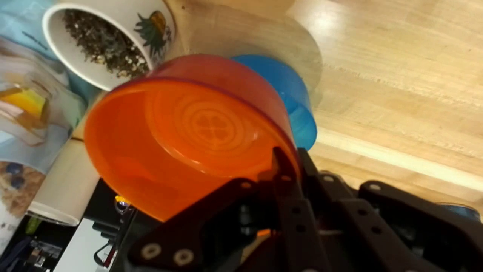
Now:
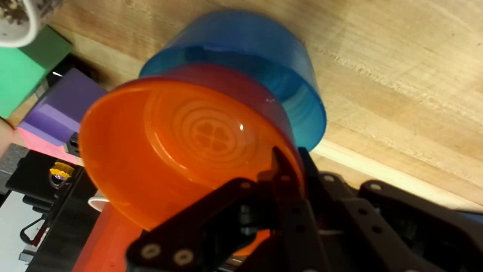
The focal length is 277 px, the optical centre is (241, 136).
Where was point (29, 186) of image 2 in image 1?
[98, 213]
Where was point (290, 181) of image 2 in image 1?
on the gripper
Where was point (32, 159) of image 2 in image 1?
[101, 190]
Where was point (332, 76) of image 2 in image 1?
[356, 87]
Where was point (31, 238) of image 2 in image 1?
[103, 261]
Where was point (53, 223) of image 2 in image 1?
[121, 246]
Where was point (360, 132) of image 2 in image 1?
[390, 130]
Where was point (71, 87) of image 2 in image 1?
hidden
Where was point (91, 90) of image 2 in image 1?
hidden
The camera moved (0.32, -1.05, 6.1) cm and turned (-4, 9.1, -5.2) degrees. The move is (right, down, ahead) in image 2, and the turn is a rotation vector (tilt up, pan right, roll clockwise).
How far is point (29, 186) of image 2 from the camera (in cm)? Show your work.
Match in image 1: (98, 213)
Lens distortion: small
Corrected for the turn = (98, 213) rotated by (4, -9.1, 5.2) degrees = (33, 183)
Disparity in x = 33 - 29 = 4 px, too small to triangulate
Depth ≈ 238.4 cm
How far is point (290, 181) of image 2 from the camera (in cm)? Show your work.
Match in image 1: it moves with the camera, so can't triangulate
Depth ≈ 12.3 cm
